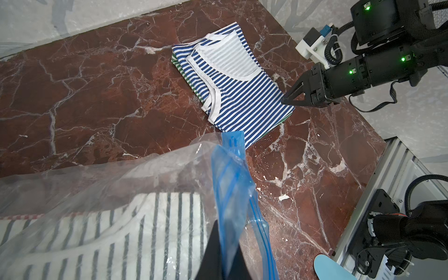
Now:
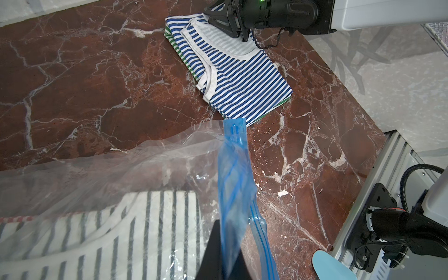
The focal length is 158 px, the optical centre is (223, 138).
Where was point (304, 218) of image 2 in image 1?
[305, 222]
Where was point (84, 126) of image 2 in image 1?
[100, 133]
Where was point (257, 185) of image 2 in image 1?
[259, 189]
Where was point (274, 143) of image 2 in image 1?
[275, 149]
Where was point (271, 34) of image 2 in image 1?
[271, 48]
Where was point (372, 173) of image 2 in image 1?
[373, 179]
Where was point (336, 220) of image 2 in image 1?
[337, 225]
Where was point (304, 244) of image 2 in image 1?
[305, 248]
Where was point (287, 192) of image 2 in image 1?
[287, 197]
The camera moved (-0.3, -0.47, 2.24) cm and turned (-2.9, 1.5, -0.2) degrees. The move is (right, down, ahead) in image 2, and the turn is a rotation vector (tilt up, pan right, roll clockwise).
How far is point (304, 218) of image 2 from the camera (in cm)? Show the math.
Same point in image 1: (305, 222)
Lens distortion: small, but non-square pixels can throw off triangulation
Depth by eye ≈ 34.0 cm
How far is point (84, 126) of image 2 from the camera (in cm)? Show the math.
Same point in image 1: (100, 133)
Lens distortion: small
Corrected for the turn = (100, 133) rotated by (2.9, -1.5, 0.2) degrees = (93, 124)
Shift in x = 93 − 84 = 9 px, too small to triangulate
Depth by eye ≈ 26.8 cm
